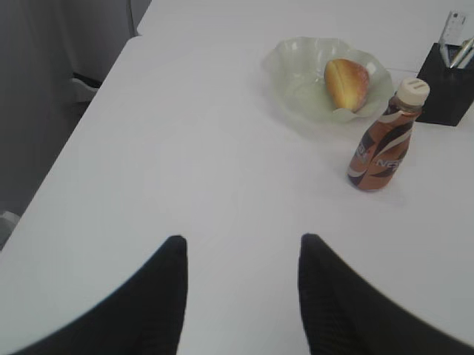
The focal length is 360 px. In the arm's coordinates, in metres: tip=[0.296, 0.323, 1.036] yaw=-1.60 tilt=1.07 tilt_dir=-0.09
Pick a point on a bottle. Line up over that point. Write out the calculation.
Bottle: at (384, 136)
Going straight down, the gripper lands: below the image
Offset right in the image ≈ 0.196 m
Offset up in the image ≈ 0.262 m
Image right, in the arm's axes = (cos(yaw), sin(yaw)) = (cos(-1.60), sin(-1.60)) = (-0.029, -1.000)
Image up, in the arm's axes = (-sin(yaw), cos(yaw)) = (1.000, -0.029)
Move = offset right * image right + offset up * image up = 0.196 * (-0.029, -1.000) + 0.262 * (1.000, -0.029) = (0.256, -0.204) m
Target = tip + move = (0.296, 0.323) + (0.256, -0.204) = (0.552, 0.119) m
Distance to move = sqrt(0.256^2 + (-0.204)^2) = 0.327 m
Already lined up (within 0.02 m)? 0.327 >= 0.02, so no
